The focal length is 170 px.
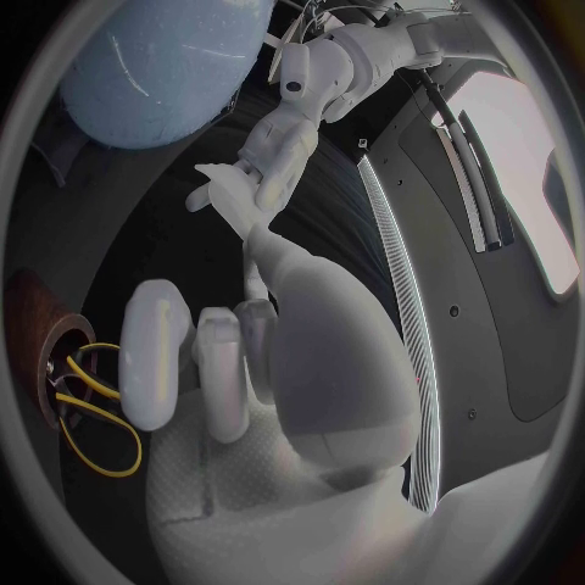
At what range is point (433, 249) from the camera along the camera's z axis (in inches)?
44.84

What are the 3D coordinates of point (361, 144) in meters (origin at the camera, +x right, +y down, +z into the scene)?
(1.296, -2.090, 2.279)

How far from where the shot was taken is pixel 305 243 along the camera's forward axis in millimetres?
952

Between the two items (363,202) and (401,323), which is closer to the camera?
(401,323)

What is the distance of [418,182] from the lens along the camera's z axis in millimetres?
1340

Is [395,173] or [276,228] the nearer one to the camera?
[276,228]

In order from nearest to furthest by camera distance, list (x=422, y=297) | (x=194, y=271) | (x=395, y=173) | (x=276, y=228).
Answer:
(x=194, y=271) < (x=276, y=228) < (x=422, y=297) < (x=395, y=173)

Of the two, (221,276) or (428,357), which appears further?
(428,357)

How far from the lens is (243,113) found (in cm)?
121.5

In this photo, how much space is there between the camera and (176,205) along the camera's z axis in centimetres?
58.9

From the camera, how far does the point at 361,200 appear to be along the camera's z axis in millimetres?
1818

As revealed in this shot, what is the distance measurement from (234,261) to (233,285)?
3.60 inches

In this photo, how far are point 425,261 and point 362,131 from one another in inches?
85.22

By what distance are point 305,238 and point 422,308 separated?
1154mm

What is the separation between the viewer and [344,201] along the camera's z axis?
1.488 metres

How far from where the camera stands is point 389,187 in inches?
70.73

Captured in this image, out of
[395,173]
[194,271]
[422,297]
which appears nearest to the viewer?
[194,271]

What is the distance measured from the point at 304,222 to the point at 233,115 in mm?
1126

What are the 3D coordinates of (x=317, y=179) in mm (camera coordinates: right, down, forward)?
(267, -815, 1340)

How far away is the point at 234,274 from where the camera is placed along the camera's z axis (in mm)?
644

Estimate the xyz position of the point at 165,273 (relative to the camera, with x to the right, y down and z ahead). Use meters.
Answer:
(-0.440, -0.053, 0.489)

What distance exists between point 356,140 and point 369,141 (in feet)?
0.823

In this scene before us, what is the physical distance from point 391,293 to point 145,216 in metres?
1.861
